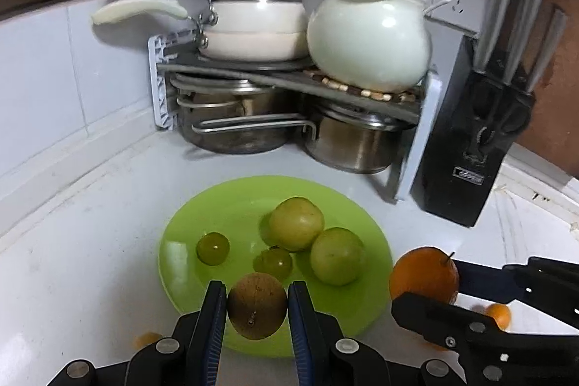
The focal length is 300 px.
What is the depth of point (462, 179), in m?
0.311
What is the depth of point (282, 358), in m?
0.214
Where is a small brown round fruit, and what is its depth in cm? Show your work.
Location: (258, 305)
Edge pixels: (256, 272), (256, 340)
Size in the image = 340 - 272 = 68 px
Actual size ≈ 2.8 cm
Distance = focal length * actual size / size in the image = 300 * 2.8 / 68 = 12.4 cm
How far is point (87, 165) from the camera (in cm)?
39.0
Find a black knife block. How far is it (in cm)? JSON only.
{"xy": [469, 155], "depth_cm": 29.5}
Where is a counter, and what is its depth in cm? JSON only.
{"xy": [88, 289], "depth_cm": 25.0}
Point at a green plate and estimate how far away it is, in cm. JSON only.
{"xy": [211, 218], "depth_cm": 31.7}
